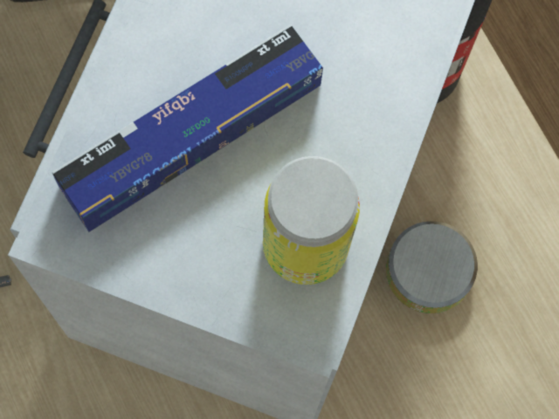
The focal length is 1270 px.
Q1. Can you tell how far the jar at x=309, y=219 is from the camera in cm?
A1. 80.1cm

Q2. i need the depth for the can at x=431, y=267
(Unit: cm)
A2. 120.0cm

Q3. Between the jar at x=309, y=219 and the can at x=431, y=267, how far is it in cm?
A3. 42.1cm

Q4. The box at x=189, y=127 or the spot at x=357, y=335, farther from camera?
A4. The spot at x=357, y=335

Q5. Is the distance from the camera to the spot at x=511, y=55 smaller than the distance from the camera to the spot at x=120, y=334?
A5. No

